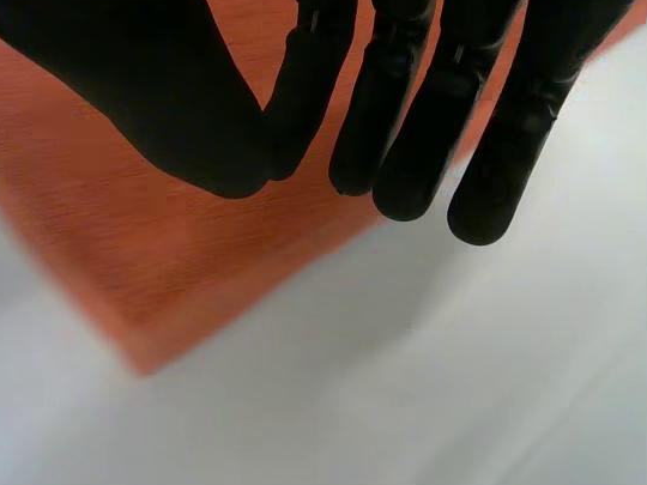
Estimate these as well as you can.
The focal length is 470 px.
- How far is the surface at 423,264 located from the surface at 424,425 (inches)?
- 2.7 inches
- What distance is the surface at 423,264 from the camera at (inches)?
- 8.3 inches
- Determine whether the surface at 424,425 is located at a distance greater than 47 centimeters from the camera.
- no
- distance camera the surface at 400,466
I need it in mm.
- 188 millimeters
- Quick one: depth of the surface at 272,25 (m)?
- 0.235 meters
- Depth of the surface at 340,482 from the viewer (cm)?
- 18.3 centimeters
